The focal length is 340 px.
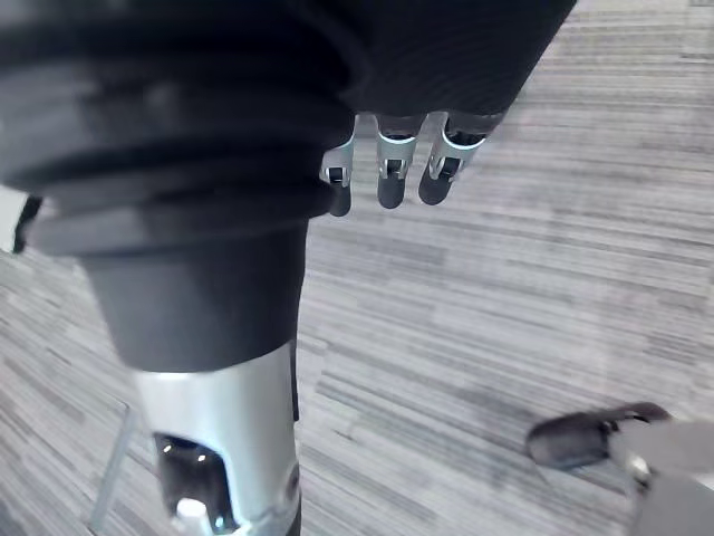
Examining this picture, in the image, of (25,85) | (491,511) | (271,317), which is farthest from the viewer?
(491,511)

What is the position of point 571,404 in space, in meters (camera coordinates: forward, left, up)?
(0.520, -0.344, -0.192)

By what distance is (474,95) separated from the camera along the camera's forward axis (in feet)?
0.267

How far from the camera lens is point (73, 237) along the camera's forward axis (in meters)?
0.047

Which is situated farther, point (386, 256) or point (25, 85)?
point (386, 256)

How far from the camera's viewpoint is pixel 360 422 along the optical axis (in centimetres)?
65.2

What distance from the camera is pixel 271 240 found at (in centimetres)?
5.7

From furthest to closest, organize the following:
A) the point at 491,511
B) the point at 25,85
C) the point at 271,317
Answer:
the point at 491,511, the point at 271,317, the point at 25,85

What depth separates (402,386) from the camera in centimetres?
62.4

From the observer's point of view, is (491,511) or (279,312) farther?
(491,511)

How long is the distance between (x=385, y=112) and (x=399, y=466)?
66.2cm

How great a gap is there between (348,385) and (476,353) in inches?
9.84

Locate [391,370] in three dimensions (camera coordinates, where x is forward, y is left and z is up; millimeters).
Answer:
(633, -80, -169)

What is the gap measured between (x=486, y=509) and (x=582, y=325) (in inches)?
13.28

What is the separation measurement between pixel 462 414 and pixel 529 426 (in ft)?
0.333

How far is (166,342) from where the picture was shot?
5.2cm

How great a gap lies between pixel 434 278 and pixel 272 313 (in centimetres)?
57.3

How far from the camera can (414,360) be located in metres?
0.617

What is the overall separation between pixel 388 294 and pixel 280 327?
1.915 ft

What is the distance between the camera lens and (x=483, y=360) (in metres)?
0.572

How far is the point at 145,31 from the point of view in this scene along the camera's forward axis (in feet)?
0.130

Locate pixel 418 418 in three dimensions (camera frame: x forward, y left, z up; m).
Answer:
(0.610, -0.128, -0.249)
